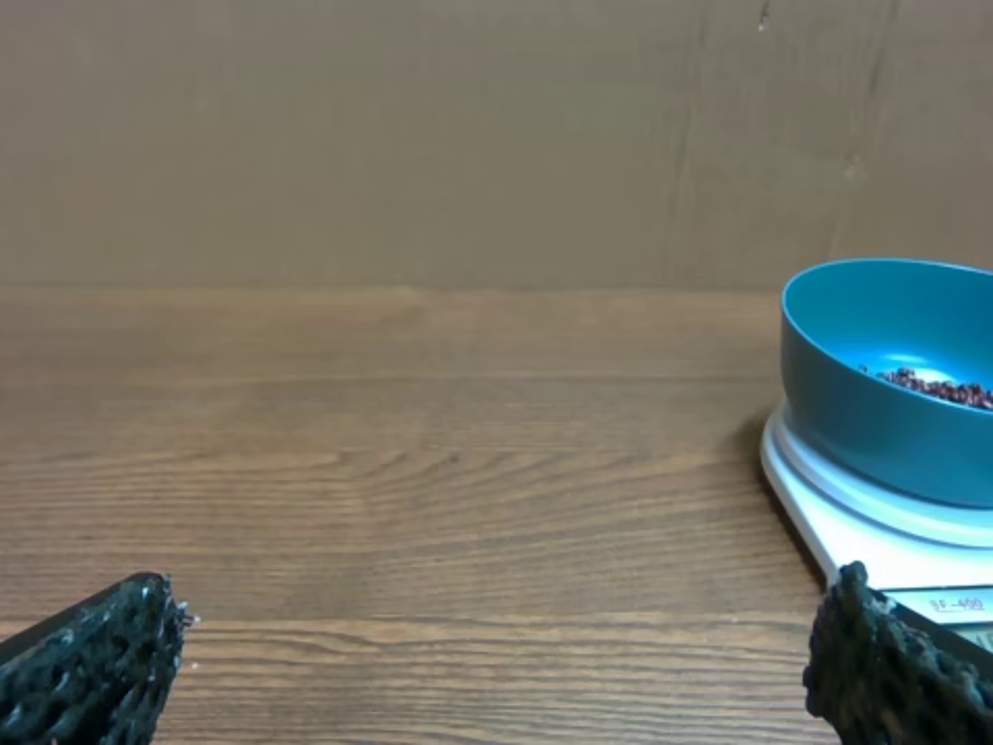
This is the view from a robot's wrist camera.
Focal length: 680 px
How much left-right adjustment before the fingers are lined up with the bowl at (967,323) in meters? Tell me briefly.
0.268 meters right.
What's the forward offset of the bowl from the fingertips along the tool axis in meters? Tell me briefly.
Still 0.292 meters.
